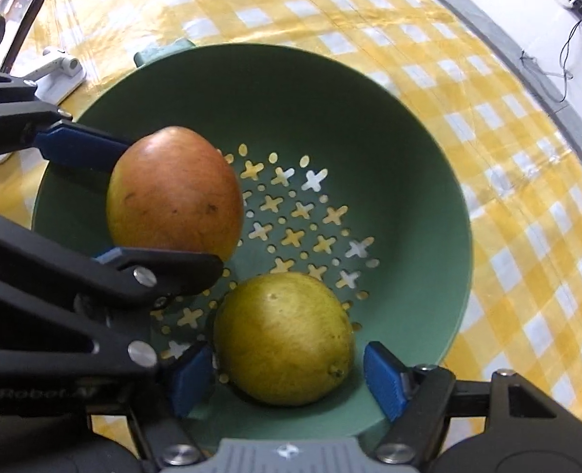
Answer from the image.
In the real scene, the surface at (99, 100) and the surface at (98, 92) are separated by 0.128 m, point to point.
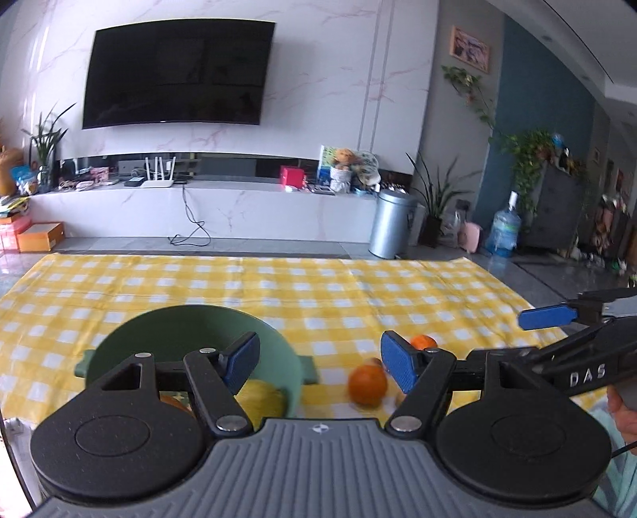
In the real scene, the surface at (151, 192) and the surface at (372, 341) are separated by 1.596 m, point to point.
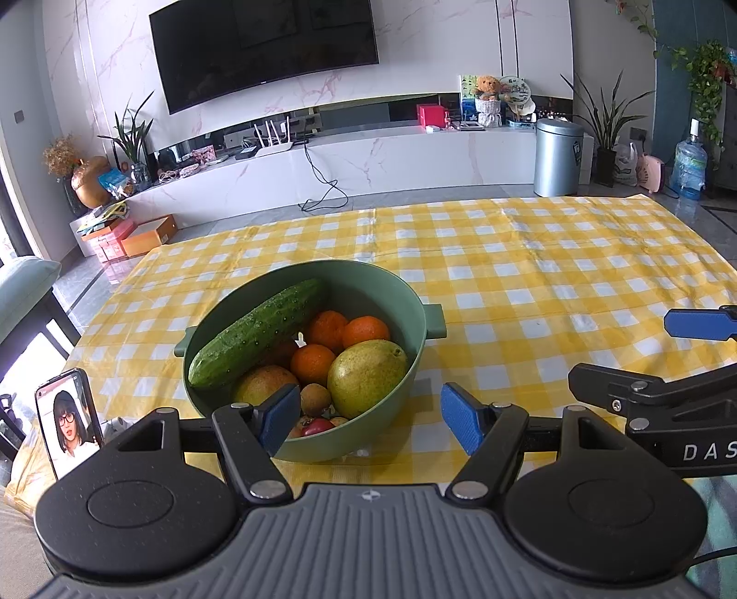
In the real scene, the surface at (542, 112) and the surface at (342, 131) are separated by 1.201 m, point to point.
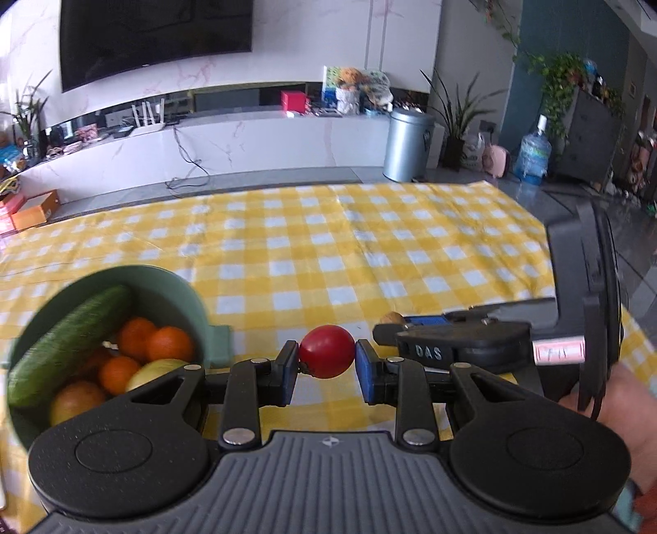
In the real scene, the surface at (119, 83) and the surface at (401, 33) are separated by 1.782 m, point to point.
